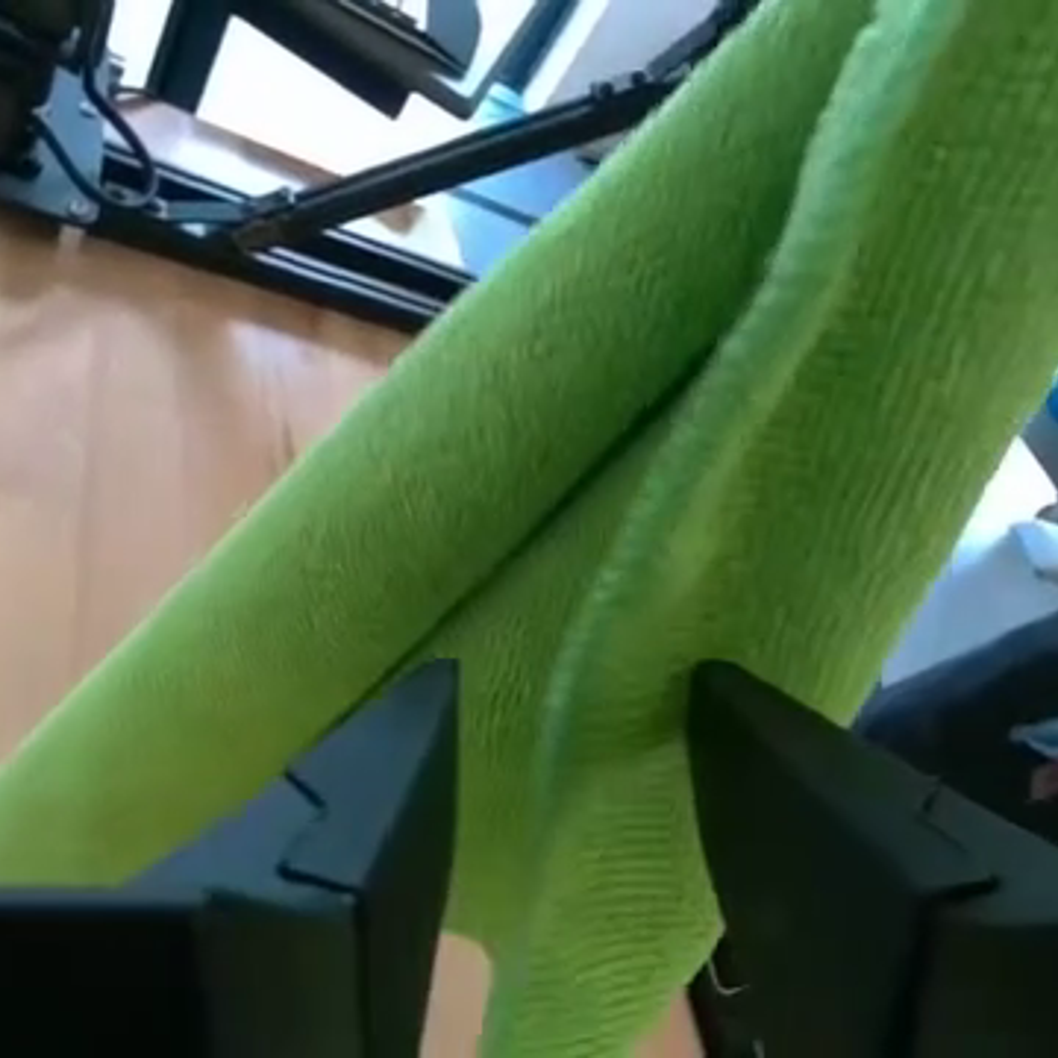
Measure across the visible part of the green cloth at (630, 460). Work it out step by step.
Real size: about 6.6 cm
Edge pixels: (462, 298), (868, 690)
Size in the image = sqrt((868 - 462)^2 + (690 - 298)^2) = 564 px
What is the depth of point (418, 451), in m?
0.112
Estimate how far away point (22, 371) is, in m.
0.466
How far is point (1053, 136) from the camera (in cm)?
8.8
